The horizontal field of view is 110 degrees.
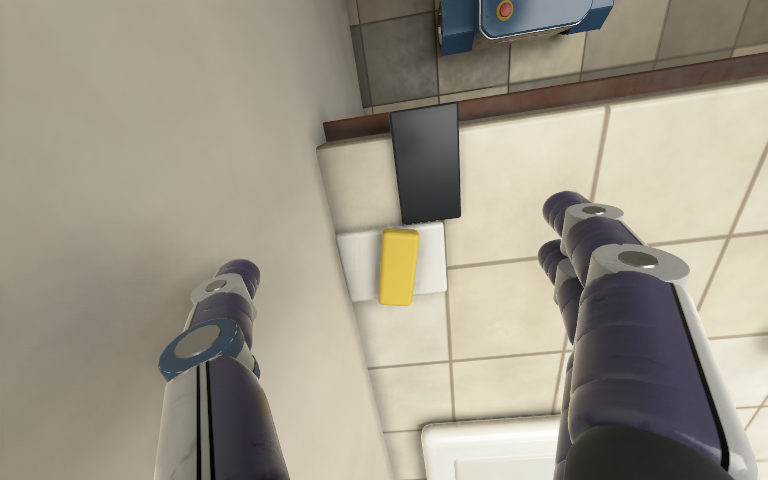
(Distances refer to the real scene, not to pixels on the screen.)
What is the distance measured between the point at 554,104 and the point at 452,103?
0.644 feet

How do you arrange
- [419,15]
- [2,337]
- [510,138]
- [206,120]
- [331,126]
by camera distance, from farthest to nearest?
[419,15]
[331,126]
[510,138]
[206,120]
[2,337]

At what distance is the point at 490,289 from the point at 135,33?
1.624ft

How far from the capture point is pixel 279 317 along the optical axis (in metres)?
0.222

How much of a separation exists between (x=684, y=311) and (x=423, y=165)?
350 millimetres

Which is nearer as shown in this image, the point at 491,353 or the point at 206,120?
the point at 206,120

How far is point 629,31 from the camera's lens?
1026 mm

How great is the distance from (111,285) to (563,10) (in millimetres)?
1156

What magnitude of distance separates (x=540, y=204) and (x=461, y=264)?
14.9 centimetres

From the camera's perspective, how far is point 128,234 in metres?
0.109

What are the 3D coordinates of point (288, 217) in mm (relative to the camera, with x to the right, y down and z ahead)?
(-92, -22, 264)

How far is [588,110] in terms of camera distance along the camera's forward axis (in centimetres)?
35.7

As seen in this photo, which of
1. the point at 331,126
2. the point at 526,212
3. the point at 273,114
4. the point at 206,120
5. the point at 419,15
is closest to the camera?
the point at 206,120

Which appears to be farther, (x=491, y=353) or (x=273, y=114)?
(x=491, y=353)

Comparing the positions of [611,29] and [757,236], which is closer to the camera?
[757,236]

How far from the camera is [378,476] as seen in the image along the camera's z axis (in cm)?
54.0

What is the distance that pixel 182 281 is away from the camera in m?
0.132

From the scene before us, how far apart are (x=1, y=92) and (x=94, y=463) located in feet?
0.381

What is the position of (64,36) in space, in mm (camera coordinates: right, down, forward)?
(-111, -71, 95)

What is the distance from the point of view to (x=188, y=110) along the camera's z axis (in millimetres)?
150

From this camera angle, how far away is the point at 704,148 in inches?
14.64

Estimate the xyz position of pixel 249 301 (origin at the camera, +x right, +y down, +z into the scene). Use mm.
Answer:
(-55, 25, 112)

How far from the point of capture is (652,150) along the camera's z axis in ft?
1.228
